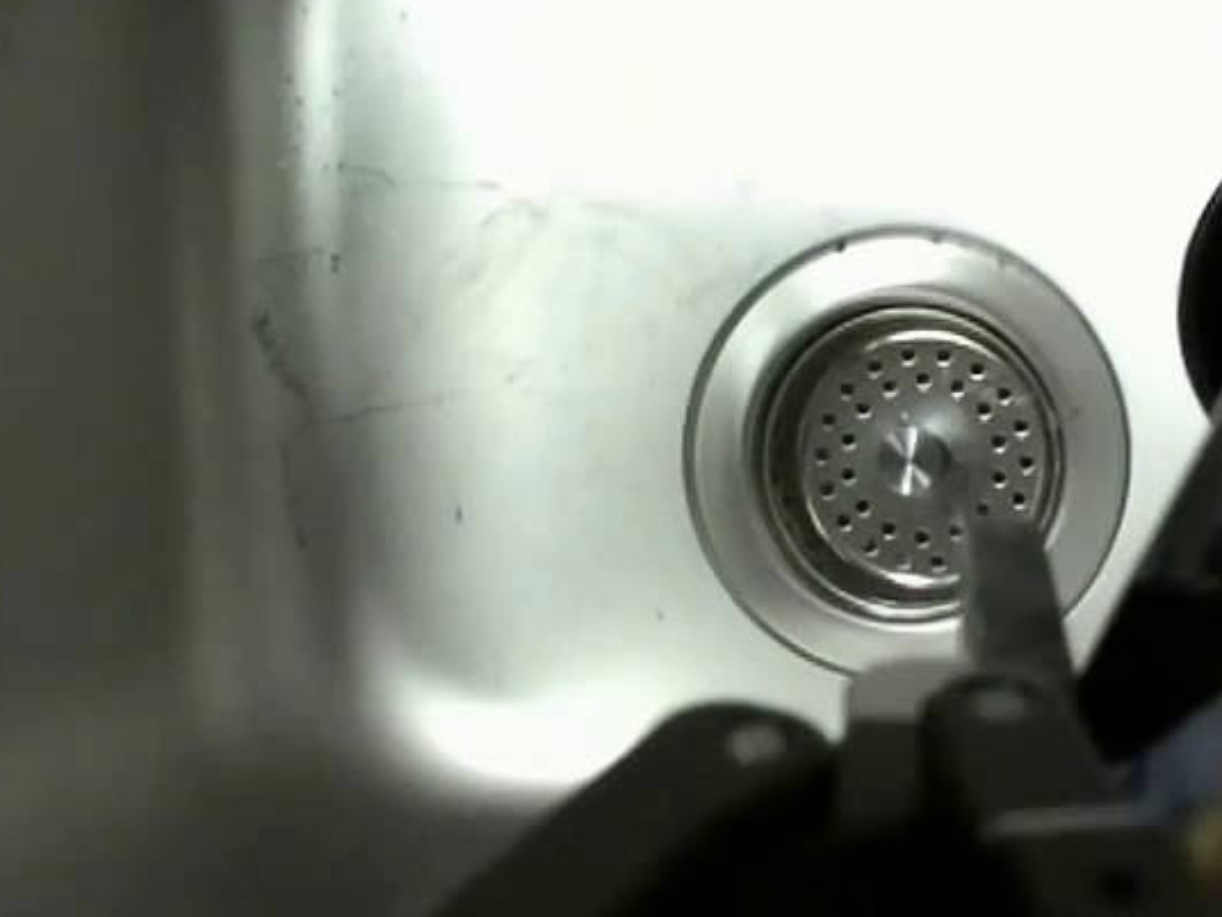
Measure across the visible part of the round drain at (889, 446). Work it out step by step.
True span ≈ 12.2 cm
Edge pixels: (696, 518), (1109, 366)
Apparent span = √((1109 - 696)² + (518 - 366)²) = 440 px
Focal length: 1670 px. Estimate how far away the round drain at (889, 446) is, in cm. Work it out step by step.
Depth = focal length · true span / apparent span = 1670 · 12.2 / 440 = 46.3 cm
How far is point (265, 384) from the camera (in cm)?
48.5
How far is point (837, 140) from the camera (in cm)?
45.8
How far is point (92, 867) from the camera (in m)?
0.398
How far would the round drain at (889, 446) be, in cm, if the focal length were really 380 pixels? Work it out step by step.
Depth = focal length · true span / apparent span = 380 · 12.2 / 440 = 10.5 cm
